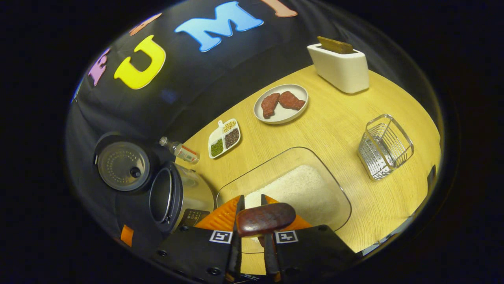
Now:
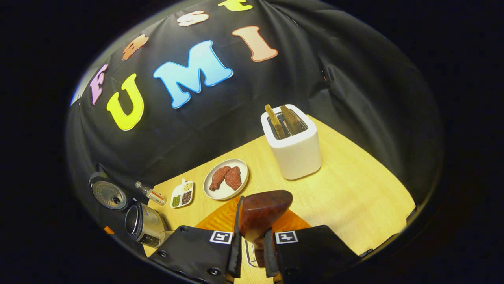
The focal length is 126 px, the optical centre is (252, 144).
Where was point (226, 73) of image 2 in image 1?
[256, 22]
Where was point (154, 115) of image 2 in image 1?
[178, 62]
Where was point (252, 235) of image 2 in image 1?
on the gripper
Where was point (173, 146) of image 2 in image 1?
[202, 91]
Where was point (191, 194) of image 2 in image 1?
[237, 131]
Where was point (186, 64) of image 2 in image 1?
[213, 17]
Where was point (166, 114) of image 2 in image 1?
[193, 58]
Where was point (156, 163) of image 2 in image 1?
[180, 116]
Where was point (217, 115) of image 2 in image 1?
[252, 54]
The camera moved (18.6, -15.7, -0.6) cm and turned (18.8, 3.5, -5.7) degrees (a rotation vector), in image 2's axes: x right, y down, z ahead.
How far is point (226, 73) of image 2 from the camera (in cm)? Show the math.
In image 1: (256, 22)
Lens distortion: too large to triangulate
Depth by eye: about 52.6 cm
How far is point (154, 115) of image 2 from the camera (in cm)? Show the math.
In image 1: (178, 62)
Lens distortion: too large to triangulate
Depth by eye: about 52.5 cm
